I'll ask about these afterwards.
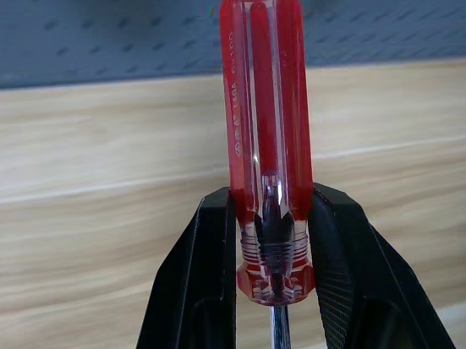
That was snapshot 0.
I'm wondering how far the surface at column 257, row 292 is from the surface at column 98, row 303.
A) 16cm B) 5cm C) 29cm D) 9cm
A) 16cm
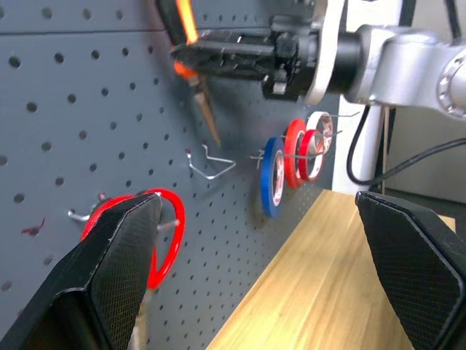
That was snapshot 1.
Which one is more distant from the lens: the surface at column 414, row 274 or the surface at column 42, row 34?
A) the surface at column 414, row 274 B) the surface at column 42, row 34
B) the surface at column 42, row 34
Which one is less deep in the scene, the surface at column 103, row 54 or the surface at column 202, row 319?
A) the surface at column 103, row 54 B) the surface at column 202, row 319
A) the surface at column 103, row 54
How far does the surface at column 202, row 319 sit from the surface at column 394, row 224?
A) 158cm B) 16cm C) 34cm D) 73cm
C) 34cm
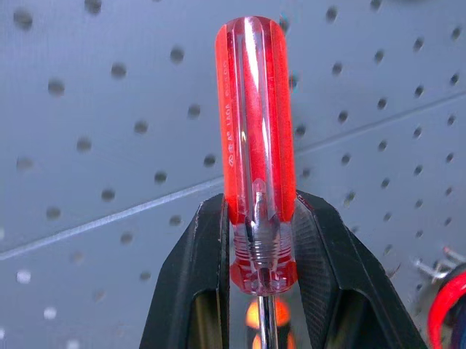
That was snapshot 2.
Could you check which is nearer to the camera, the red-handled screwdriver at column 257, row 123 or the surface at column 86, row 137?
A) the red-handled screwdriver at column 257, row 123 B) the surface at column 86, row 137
A) the red-handled screwdriver at column 257, row 123
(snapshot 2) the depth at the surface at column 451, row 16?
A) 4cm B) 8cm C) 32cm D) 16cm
D) 16cm
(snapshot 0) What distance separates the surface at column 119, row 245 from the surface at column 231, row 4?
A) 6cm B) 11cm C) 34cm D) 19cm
D) 19cm
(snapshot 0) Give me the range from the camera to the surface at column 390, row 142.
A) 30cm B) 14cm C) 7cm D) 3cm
A) 30cm
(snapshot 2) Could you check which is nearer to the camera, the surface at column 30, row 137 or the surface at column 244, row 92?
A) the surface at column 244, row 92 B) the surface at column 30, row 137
A) the surface at column 244, row 92
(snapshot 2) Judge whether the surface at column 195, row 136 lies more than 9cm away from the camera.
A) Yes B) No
A) Yes
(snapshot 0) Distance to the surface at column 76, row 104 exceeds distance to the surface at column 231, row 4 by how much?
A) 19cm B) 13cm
A) 19cm
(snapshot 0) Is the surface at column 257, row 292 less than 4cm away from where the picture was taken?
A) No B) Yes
A) No
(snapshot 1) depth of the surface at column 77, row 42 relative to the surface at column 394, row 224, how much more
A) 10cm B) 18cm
A) 10cm
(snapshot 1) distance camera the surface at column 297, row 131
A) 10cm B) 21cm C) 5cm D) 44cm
D) 44cm
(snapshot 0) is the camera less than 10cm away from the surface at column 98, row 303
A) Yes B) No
B) No
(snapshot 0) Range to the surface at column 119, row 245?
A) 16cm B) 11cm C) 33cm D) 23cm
D) 23cm
